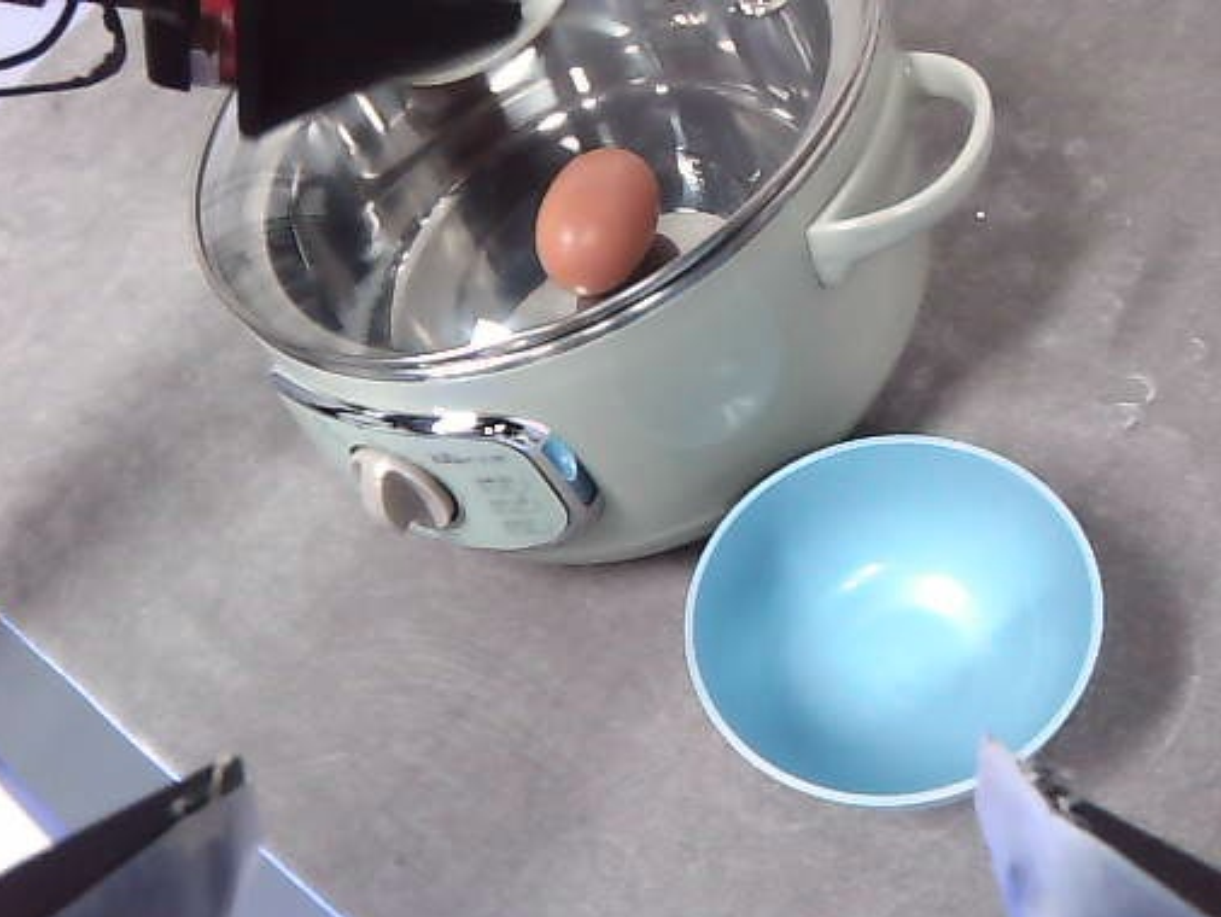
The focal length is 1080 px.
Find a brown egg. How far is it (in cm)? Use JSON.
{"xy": [599, 218], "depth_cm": 39.3}
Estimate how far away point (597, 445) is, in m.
0.336
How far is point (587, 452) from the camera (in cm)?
33.8
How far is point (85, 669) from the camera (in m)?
0.489
